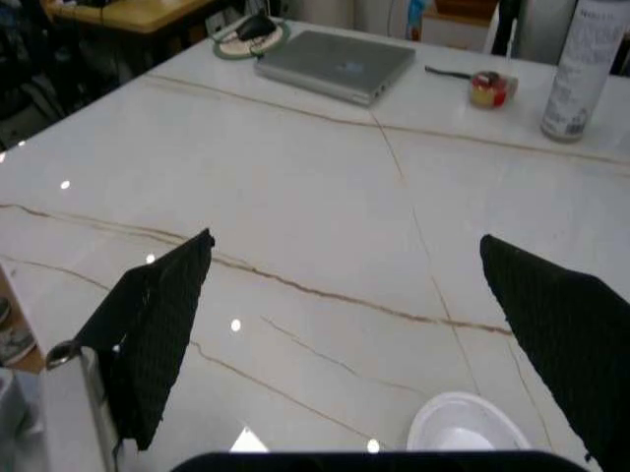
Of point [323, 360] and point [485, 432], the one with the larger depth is point [323, 360].
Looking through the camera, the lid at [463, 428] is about 25 centimeters away.
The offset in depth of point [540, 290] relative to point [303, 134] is -46 centimeters.
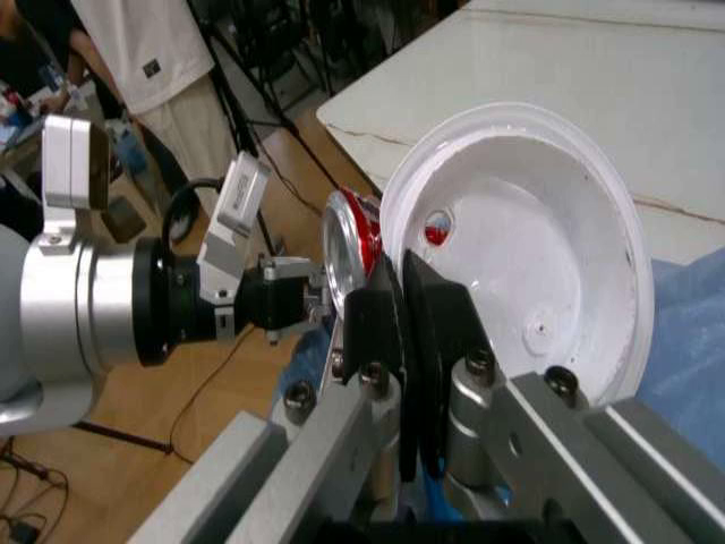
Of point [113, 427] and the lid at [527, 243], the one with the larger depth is point [113, 427].
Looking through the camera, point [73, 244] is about 21 centimeters away.
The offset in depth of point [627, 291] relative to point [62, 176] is -7 centimeters.
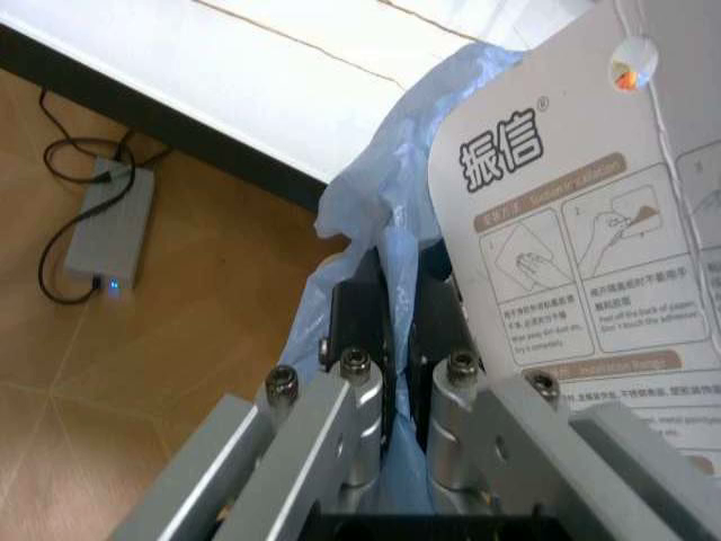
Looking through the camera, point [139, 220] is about 91 centimeters away.
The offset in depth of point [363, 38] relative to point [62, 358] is -49 centimeters.
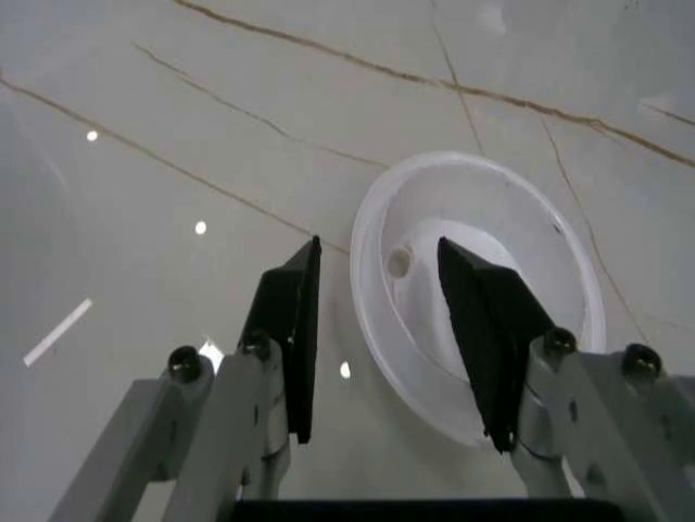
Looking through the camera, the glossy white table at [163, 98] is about 18 centimeters away.
